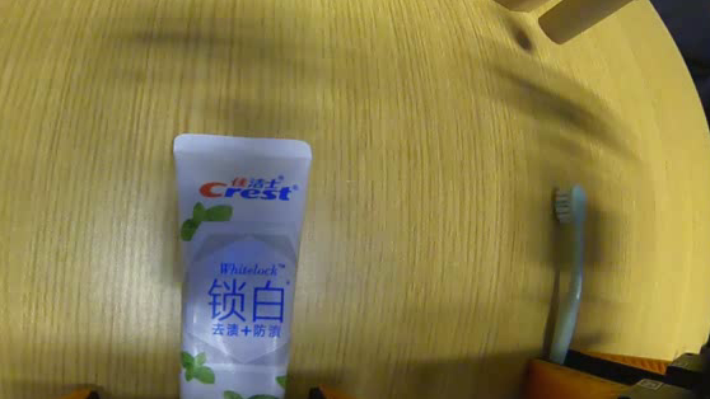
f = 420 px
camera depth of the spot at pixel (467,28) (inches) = 8.5
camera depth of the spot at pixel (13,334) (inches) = 4.1
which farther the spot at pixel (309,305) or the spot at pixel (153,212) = spot at pixel (309,305)
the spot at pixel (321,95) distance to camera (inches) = 6.6
